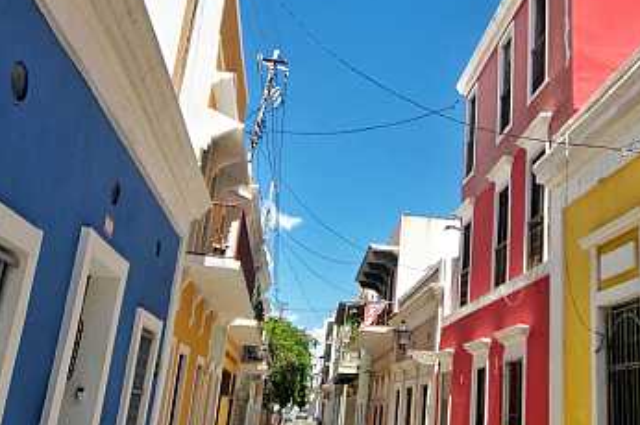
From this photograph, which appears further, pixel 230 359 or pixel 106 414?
pixel 230 359

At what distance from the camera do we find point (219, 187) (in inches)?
522

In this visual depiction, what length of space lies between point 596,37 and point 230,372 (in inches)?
642

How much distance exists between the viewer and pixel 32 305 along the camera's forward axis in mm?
4933

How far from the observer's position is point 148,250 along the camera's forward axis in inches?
338

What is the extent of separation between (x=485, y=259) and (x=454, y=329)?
7.68ft

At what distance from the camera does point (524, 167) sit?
36.7ft

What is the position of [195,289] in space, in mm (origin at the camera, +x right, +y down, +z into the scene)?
(-2052, 1259, 12871)

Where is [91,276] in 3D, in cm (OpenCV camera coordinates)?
(-203, 56, 700)

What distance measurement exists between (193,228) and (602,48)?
668cm

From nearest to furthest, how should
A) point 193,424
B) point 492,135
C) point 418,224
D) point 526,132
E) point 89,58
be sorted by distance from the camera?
1. point 89,58
2. point 526,132
3. point 492,135
4. point 193,424
5. point 418,224

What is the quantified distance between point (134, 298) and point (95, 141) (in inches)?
102

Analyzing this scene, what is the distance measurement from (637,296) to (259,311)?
1806 cm

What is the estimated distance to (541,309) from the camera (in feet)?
32.2

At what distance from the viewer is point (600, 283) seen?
7.88 meters

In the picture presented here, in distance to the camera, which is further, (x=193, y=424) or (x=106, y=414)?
(x=193, y=424)

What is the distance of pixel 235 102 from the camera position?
43.4ft

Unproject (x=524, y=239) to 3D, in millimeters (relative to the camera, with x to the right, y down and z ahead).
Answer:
(3019, 389, 10927)

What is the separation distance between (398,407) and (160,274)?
13317 millimetres

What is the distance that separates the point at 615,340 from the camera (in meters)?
7.63

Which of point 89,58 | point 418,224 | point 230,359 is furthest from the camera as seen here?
point 418,224

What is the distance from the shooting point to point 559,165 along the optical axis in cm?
925

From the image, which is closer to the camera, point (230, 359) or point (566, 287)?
point (566, 287)
